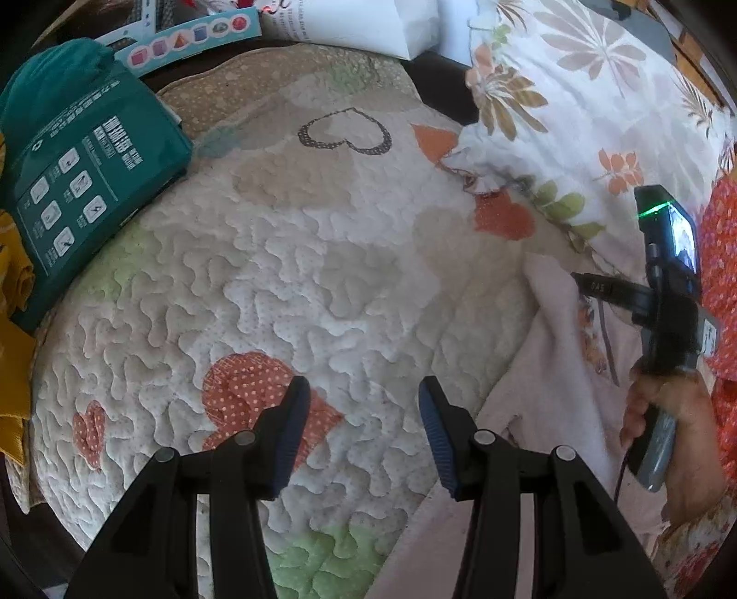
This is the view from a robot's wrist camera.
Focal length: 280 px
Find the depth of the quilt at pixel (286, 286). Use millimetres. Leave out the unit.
190

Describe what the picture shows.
A hand at the right holds a black handheld device with a green light over pale pink fabric on a heart-patterned quilt, with a green package at the left and two black gripper fingers at the bottom.

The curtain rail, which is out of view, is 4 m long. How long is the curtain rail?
The curtain rail is 4 m long.

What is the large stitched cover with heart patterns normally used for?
Covering a bed

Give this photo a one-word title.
Bedding

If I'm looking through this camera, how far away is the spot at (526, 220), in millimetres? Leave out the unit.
283

